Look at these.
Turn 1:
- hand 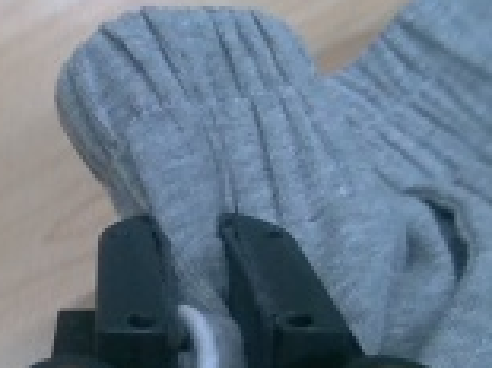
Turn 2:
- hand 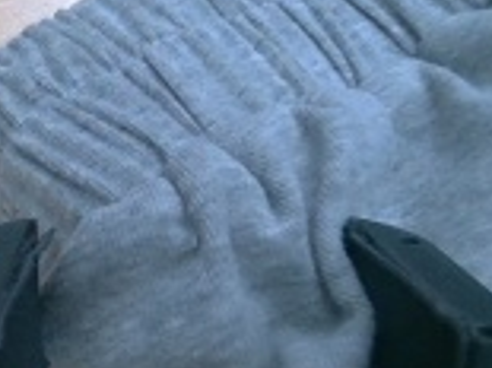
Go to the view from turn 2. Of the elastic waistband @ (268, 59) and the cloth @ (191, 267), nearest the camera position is the cloth.
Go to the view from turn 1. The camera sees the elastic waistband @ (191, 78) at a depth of 6.4 inches.
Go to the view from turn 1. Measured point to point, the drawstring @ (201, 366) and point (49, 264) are 3.7 inches apart.
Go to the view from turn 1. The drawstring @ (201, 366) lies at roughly 3.5 inches from the camera.
